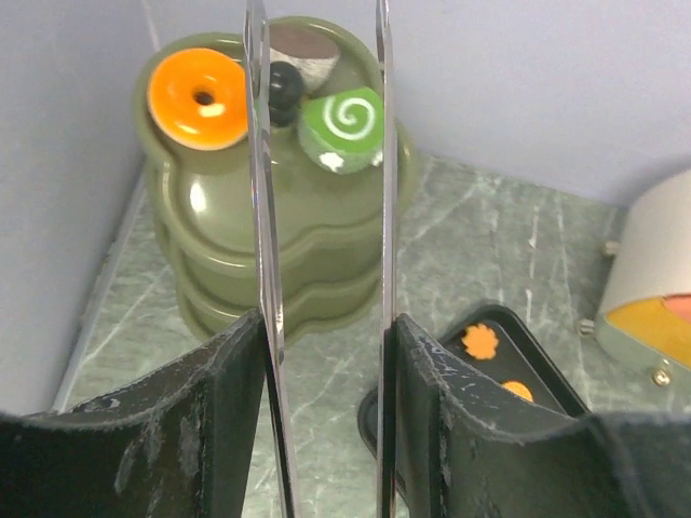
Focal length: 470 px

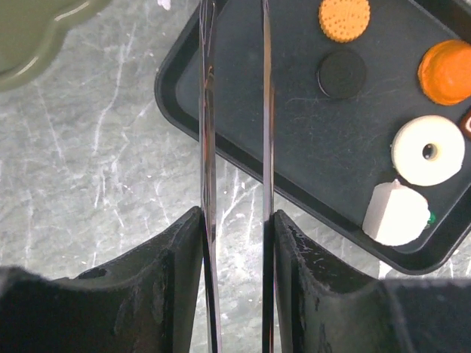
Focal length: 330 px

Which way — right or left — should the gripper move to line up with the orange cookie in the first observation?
left
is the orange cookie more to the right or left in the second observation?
right
